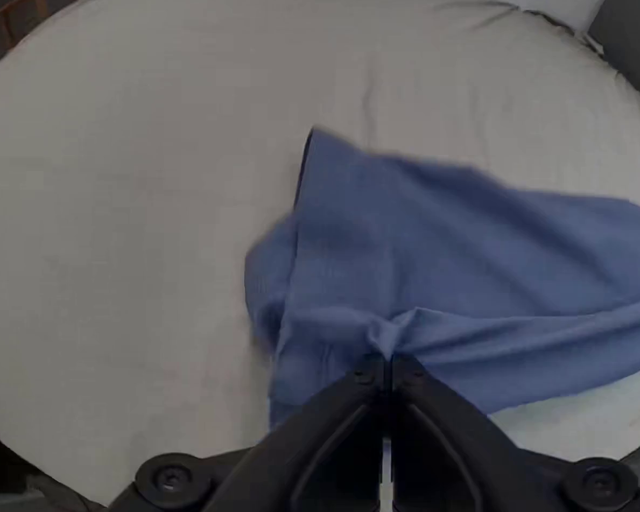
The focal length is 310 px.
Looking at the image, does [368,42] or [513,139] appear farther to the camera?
[368,42]

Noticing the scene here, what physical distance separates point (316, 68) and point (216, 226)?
0.709ft

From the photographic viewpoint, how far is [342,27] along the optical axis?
14.13 inches

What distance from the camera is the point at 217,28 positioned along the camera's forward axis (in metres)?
0.334

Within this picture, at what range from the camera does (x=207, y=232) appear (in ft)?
0.584

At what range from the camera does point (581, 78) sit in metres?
0.428

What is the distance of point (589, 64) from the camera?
21.29 inches

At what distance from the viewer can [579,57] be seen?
1.808 ft

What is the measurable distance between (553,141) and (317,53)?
0.990 ft

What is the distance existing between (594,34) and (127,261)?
181.0cm

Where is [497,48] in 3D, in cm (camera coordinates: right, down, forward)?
(31.5, -39.1, 41.1)

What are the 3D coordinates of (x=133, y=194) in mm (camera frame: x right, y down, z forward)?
(-132, -38, 188)

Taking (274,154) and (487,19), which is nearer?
(274,154)

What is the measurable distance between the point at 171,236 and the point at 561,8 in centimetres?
172.2

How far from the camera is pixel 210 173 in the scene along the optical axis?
20.2 centimetres

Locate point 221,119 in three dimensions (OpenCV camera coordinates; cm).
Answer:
(-8.6, -10.9, 23.3)

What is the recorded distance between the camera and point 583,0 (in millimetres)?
679

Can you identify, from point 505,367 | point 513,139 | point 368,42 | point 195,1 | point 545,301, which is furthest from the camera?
point 195,1

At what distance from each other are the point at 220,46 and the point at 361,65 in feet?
0.575

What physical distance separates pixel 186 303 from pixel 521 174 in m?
0.280

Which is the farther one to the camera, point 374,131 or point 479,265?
point 374,131

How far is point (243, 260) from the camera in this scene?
6.76 inches

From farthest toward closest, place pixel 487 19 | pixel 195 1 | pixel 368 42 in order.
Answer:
pixel 487 19 > pixel 195 1 > pixel 368 42
